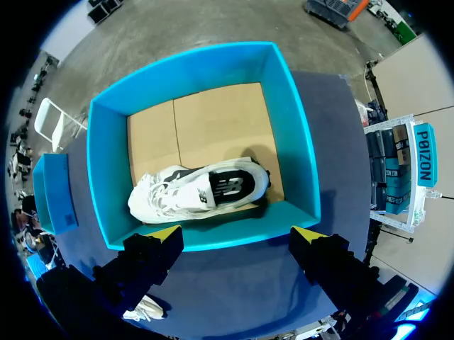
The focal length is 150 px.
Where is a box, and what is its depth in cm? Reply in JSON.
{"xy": [191, 72], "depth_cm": 22.5}
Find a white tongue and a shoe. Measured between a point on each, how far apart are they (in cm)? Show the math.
White tongue: pixel (194, 195), depth ≈ 22.2 cm
Shoe: pixel (177, 194), depth ≈ 22.9 cm
Offset across the image ≈ 3.2 cm
Depth offset = 22.9 − 22.2 = 0.7 cm
Distance = √(offset across the image² + depth offset²) = √(3.2² + 0.7²) = 3.3 cm
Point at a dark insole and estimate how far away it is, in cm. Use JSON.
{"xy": [230, 185], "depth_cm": 27.2}
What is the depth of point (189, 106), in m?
0.31
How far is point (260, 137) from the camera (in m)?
0.32
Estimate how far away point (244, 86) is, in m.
0.31
